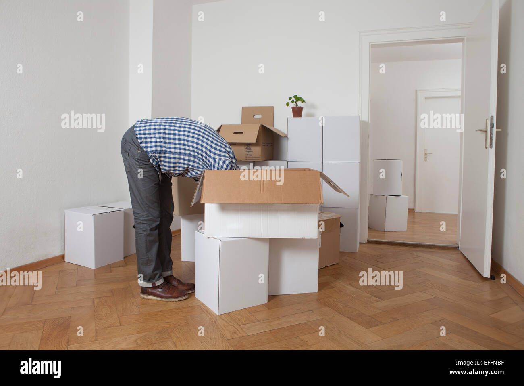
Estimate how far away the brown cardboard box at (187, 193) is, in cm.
248.2
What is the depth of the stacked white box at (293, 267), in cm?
192.6
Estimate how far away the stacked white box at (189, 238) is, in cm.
256.1
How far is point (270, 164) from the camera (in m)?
3.080
